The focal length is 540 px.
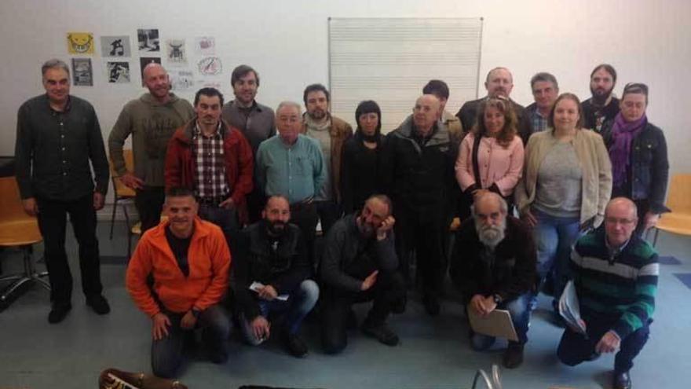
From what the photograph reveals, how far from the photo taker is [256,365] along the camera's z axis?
287cm

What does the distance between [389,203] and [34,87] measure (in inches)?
153

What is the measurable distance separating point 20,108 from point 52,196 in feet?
1.71

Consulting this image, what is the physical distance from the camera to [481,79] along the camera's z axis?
491 cm

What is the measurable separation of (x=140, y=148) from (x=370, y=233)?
5.04 ft

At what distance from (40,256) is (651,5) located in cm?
564

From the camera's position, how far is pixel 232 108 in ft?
11.7

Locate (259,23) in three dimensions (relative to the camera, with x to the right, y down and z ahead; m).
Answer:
(-0.77, -1.53, 4.81)

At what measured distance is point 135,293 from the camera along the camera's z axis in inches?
109

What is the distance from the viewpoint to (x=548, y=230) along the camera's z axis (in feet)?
10.3

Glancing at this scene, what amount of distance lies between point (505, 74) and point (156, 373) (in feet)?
9.12

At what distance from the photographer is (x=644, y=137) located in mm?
3209

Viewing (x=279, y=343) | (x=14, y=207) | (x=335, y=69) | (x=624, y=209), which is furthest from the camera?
(x=335, y=69)

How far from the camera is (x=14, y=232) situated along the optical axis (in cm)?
369

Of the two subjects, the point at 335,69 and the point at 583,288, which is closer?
the point at 583,288

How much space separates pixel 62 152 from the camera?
3.09 metres

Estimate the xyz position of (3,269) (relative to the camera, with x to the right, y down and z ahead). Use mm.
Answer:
(-2582, 569, 4066)

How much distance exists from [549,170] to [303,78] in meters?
2.61

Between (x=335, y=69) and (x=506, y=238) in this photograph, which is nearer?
(x=506, y=238)

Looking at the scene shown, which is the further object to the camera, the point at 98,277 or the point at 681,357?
the point at 98,277

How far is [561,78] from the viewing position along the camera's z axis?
4.91 meters

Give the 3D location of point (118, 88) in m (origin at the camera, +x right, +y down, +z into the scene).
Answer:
(-2.10, -0.98, 4.98)

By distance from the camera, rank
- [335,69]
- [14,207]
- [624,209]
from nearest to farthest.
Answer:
1. [624,209]
2. [14,207]
3. [335,69]
